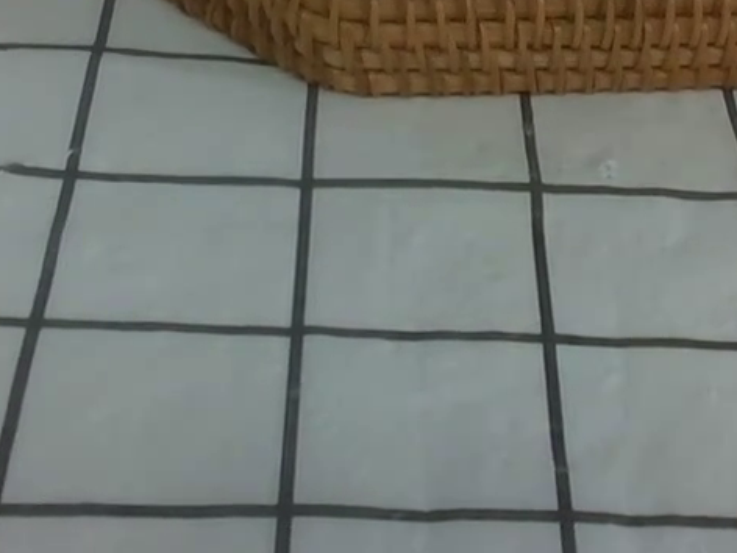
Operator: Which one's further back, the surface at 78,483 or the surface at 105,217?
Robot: the surface at 105,217
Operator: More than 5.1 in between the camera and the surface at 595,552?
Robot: yes
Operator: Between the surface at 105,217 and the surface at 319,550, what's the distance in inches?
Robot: 3.5 in
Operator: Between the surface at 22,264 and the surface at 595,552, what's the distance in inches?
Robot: 4.9 in
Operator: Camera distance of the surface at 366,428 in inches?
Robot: 10.2 in
